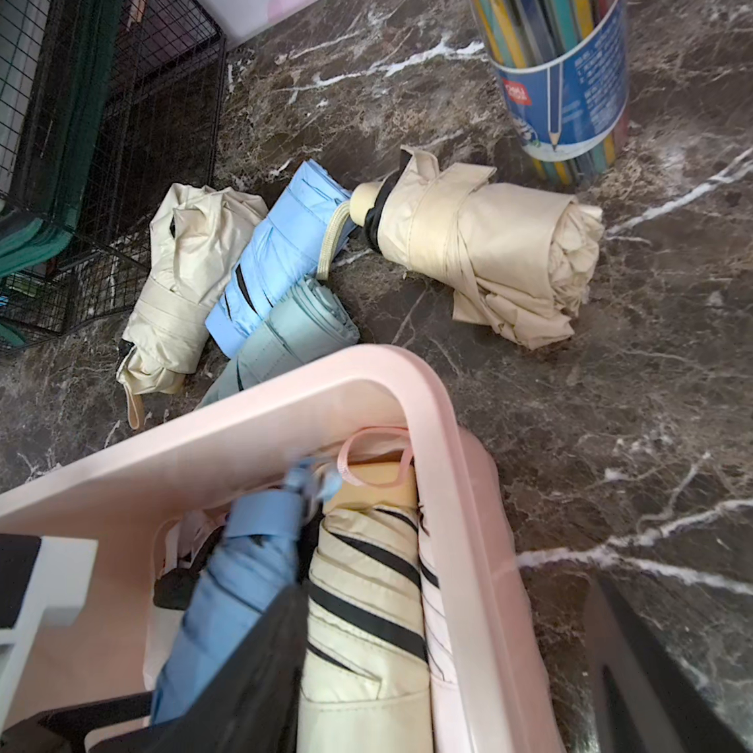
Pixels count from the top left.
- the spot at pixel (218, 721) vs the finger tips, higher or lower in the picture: lower
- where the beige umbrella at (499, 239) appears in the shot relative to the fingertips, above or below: above
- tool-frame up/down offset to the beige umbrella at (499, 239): up 3.4 cm
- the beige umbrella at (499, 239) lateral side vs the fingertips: right
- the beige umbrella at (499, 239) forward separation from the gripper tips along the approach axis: 18.2 cm
